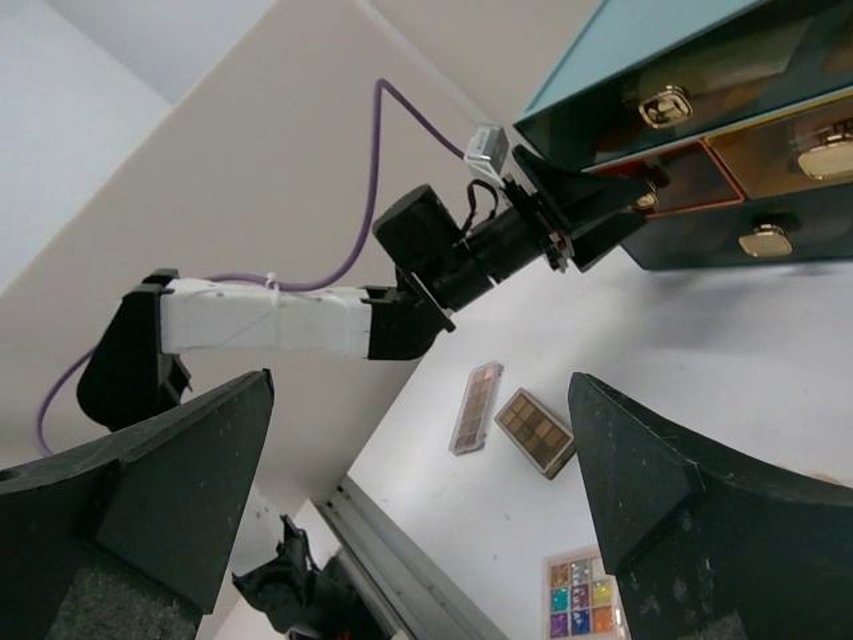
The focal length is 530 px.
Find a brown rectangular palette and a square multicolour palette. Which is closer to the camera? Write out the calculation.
Brown rectangular palette: at (543, 439), depth ~ 54.8 cm
Square multicolour palette: at (581, 596), depth ~ 40.7 cm
Compare the depths: 40.7 < 54.8
Answer: square multicolour palette
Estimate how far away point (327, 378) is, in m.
0.89
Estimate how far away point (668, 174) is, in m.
0.45
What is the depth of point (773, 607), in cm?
6.2
